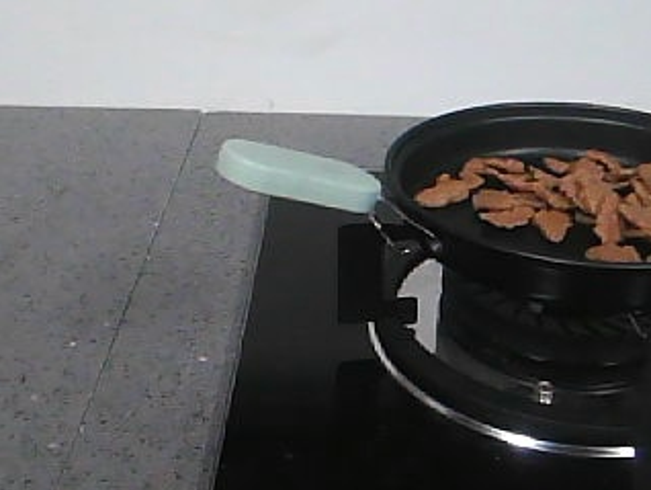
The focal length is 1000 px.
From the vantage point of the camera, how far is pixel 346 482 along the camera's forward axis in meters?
0.39

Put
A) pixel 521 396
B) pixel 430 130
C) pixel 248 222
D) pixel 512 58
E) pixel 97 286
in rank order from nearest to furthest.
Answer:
1. pixel 521 396
2. pixel 430 130
3. pixel 97 286
4. pixel 248 222
5. pixel 512 58

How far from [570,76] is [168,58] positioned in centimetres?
28.3

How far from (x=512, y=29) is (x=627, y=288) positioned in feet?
1.20

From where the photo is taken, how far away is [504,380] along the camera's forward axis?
425 mm

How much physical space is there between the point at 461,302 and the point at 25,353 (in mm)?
200

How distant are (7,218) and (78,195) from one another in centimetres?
4.5

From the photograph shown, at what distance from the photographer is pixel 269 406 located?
1.405 feet

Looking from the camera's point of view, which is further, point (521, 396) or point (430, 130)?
point (430, 130)

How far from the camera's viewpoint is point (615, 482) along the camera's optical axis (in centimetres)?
38.9

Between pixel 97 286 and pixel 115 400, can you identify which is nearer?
pixel 115 400

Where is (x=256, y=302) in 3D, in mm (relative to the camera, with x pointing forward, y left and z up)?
(500, 34, -28)

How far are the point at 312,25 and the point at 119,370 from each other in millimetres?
322

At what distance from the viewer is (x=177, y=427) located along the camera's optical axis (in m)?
0.42

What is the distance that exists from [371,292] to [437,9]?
298 mm

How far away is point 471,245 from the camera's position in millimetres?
376

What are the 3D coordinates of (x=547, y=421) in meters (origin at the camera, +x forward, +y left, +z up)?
(0.399, -0.087, -0.069)

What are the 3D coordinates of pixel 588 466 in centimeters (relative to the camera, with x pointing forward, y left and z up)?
(39.7, -10.2, -8.5)

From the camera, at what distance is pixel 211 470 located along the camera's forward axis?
15.73 inches

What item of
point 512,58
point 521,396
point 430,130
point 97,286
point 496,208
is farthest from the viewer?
point 512,58

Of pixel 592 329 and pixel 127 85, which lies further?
pixel 127 85

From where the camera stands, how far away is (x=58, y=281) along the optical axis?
1.708ft

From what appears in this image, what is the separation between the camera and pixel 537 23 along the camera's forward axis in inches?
26.80
